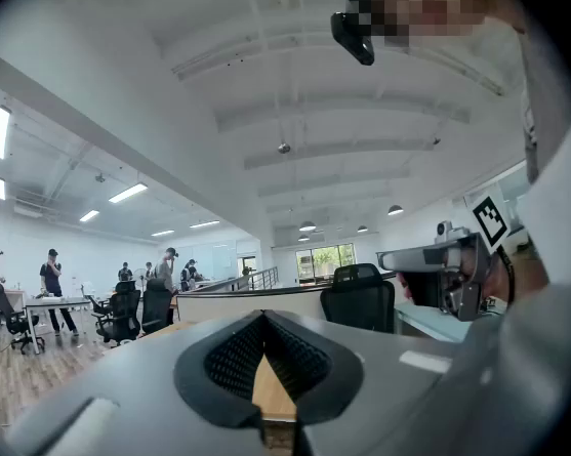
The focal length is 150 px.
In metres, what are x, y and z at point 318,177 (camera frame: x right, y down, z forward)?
(1.070, -1.617, 4.882)

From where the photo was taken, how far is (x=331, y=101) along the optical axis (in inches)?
87.65

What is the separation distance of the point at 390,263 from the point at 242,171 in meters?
3.996

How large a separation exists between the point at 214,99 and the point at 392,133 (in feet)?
12.757

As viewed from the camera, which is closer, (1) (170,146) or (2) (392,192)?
(1) (170,146)

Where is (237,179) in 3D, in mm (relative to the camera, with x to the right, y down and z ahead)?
(-1044, -1080, 3227)

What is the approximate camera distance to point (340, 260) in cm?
608.3

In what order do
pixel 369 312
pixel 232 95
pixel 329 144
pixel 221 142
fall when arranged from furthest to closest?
pixel 329 144 > pixel 221 142 > pixel 232 95 > pixel 369 312

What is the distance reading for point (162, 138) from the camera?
107.3 centimetres

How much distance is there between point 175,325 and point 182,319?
0.137 metres

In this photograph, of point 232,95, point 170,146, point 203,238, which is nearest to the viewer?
point 170,146

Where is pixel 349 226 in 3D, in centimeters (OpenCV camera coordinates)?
(269.7, -5.9, 641.6)

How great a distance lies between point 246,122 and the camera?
232.7cm

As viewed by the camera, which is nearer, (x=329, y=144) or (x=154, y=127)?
(x=154, y=127)

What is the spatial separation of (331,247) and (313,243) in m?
0.780

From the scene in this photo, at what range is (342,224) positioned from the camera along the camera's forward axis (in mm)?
6478

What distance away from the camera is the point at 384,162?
423.4 cm

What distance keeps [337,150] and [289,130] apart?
53.68 inches

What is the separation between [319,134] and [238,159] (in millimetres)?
1931

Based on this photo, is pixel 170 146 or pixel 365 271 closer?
pixel 365 271

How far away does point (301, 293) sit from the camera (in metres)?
1.132

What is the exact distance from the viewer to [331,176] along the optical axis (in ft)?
16.226

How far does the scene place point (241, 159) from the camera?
3.507 metres
